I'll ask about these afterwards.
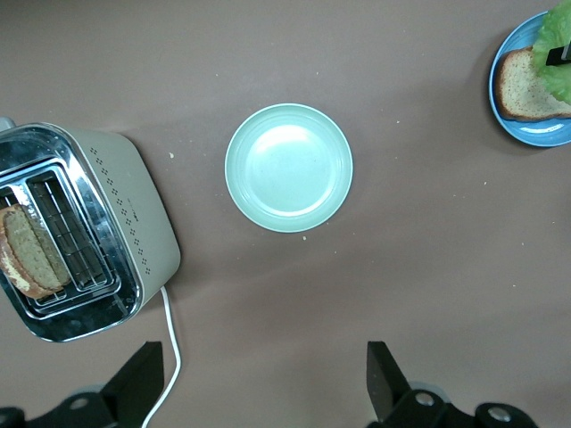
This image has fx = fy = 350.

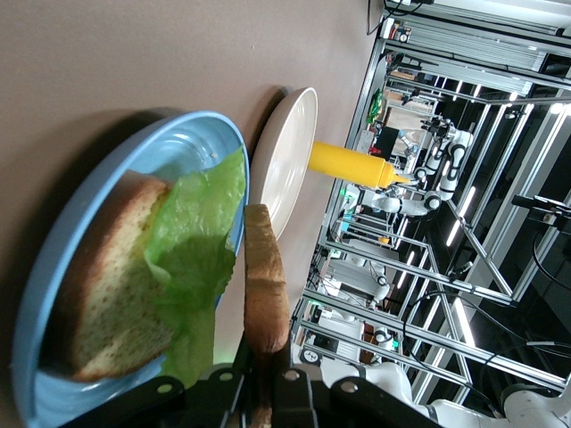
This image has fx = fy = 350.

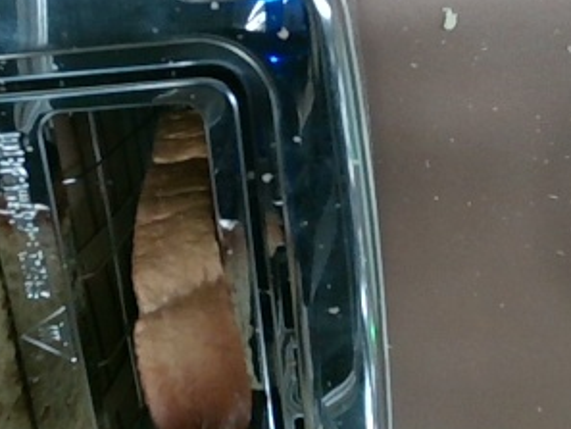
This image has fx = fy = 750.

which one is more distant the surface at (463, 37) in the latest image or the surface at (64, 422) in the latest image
The surface at (463, 37) in the latest image.
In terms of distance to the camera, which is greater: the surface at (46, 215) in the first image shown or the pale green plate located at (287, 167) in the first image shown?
The pale green plate located at (287, 167) in the first image shown.
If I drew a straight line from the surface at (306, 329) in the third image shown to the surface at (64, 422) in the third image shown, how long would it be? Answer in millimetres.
67 millimeters.
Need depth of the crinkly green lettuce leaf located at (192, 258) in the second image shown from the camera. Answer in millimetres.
186 millimeters.
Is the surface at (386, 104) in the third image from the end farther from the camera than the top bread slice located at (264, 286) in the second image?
Yes.
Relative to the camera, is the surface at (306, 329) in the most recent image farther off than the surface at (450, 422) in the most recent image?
No.
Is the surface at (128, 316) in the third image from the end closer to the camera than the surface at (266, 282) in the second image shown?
No.
